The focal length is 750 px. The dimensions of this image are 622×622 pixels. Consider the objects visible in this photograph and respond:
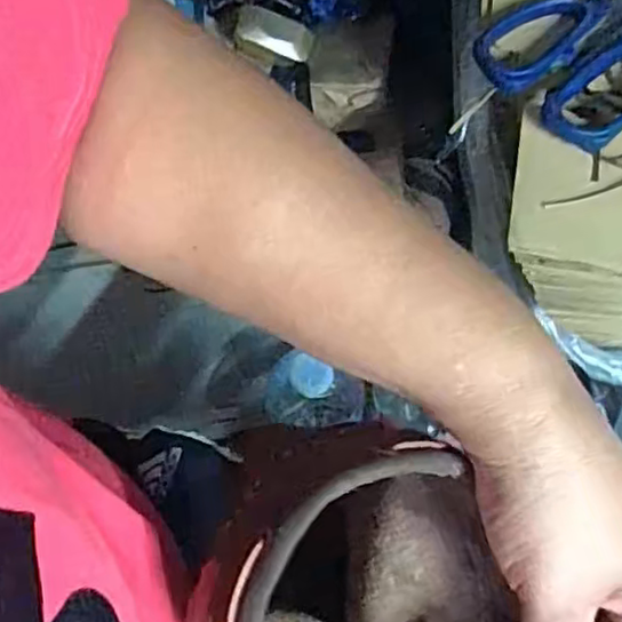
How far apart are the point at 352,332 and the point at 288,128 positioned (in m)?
0.072

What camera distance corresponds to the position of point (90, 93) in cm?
24.0

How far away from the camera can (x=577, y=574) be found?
0.233m

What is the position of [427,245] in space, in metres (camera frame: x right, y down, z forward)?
(0.038, -0.022, 0.245)

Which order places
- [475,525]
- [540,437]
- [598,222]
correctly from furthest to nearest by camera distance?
[598,222] → [475,525] → [540,437]

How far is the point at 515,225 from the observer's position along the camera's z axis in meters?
0.351

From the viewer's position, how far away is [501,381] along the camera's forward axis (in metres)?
0.235

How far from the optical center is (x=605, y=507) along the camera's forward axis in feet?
0.765

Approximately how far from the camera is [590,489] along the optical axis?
23.3 cm

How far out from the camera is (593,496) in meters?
0.232

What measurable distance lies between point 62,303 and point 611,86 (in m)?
0.425

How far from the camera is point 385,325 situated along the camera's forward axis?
9.52 inches

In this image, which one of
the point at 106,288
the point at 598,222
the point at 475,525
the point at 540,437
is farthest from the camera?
the point at 106,288

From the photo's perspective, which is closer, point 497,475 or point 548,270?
point 497,475

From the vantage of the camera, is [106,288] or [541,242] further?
[106,288]

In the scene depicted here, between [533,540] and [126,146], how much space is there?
181 millimetres

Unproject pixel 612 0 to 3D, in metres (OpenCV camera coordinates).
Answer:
(0.157, -0.162, 0.381)

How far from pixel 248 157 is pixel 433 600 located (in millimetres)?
179

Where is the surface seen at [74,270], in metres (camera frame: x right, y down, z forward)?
(-0.180, -0.031, 0.579)

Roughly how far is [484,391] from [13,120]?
0.162 m

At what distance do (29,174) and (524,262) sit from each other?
0.221 meters

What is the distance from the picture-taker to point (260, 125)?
0.828 feet

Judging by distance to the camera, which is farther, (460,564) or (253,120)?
(460,564)
